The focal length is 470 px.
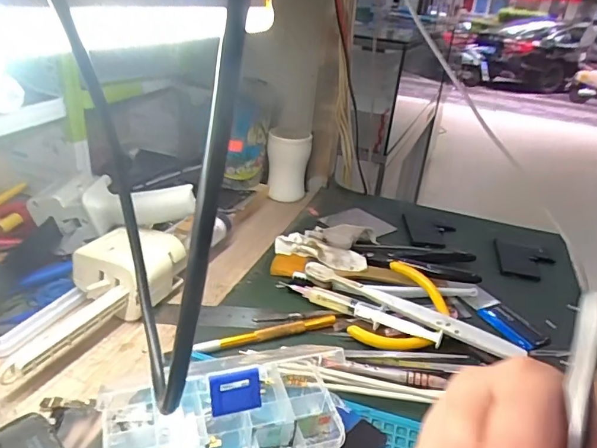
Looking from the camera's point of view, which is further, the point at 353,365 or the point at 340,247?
the point at 340,247

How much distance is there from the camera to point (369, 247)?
0.493 m

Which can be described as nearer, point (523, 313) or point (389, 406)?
point (389, 406)

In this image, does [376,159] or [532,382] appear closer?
[532,382]

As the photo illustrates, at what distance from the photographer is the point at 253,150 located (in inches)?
22.09

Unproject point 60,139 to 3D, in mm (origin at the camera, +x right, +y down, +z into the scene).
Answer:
(-234, -83, 462)

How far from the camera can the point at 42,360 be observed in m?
0.295

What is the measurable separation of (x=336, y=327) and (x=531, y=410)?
0.740 feet

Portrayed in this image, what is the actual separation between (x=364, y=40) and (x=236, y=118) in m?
0.690

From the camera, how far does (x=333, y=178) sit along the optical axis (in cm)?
64.4

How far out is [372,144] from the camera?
1238 millimetres

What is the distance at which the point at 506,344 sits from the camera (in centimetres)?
35.5

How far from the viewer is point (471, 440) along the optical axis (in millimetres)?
159

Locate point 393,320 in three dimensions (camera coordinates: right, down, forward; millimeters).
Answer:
(76, 77, 375)

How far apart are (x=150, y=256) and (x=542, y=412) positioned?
0.308 m

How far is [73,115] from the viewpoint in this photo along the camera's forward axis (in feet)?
1.481

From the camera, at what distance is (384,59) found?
1.158 meters

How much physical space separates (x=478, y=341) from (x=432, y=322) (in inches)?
1.40

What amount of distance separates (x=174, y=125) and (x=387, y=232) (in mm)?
300

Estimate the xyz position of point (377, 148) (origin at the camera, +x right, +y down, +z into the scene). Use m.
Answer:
(0.209, -0.200, 1.254)

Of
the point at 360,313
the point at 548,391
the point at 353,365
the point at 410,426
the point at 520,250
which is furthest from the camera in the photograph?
the point at 520,250

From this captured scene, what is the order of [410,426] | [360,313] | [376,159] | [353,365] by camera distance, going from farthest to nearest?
[376,159] > [360,313] > [353,365] > [410,426]
